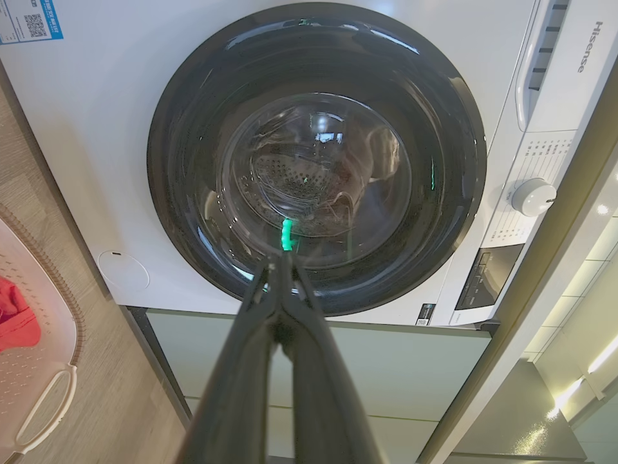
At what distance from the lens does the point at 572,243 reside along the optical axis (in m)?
0.483

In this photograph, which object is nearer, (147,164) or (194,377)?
(147,164)

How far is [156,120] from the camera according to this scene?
406 millimetres

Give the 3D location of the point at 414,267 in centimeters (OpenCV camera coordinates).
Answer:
(17.0, 5.7, 52.5)

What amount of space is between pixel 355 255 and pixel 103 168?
17.58 inches

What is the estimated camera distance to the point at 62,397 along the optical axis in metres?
0.412

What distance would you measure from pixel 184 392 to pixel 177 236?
0.697m

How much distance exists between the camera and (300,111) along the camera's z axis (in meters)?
0.438

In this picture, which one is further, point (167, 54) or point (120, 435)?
point (120, 435)

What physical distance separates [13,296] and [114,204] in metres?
0.202

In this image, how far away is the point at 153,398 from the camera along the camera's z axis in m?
0.950

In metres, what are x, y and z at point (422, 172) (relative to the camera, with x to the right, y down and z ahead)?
(0.160, -0.085, 0.456)

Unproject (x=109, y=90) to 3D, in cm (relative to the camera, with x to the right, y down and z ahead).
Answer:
(-28.2, -20.0, 41.7)

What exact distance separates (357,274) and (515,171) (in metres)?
0.282

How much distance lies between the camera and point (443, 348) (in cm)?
70.8

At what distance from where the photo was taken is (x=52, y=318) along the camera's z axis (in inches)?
16.81

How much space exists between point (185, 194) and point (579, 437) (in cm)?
186.5

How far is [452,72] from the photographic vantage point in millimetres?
352

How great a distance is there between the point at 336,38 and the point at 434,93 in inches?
5.10

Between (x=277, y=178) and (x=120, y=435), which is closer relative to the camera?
(x=277, y=178)

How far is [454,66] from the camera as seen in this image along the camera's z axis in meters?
0.372

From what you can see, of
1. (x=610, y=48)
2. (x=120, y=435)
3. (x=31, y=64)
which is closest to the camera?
(x=610, y=48)

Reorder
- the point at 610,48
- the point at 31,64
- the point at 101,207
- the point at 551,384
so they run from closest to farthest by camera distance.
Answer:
the point at 610,48, the point at 31,64, the point at 101,207, the point at 551,384
